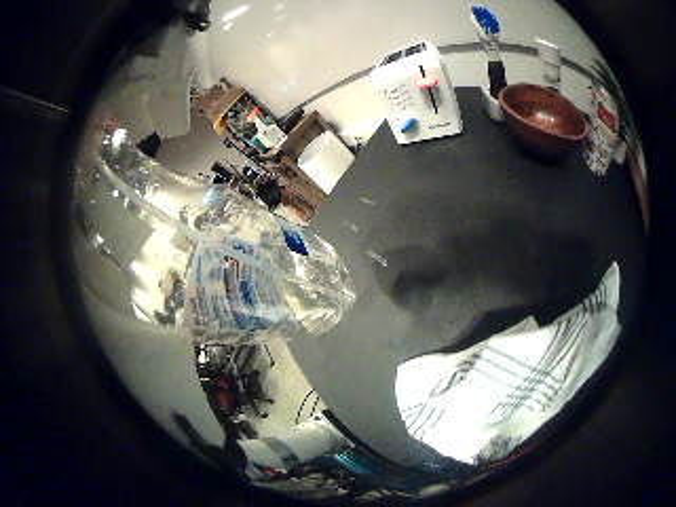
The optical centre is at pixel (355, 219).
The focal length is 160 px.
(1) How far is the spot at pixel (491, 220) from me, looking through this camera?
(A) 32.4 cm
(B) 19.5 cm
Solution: (B) 19.5 cm
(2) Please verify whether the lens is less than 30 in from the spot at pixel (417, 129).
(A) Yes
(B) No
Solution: (A) Yes
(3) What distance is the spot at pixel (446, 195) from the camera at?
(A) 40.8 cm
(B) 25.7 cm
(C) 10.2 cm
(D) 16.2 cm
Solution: (B) 25.7 cm
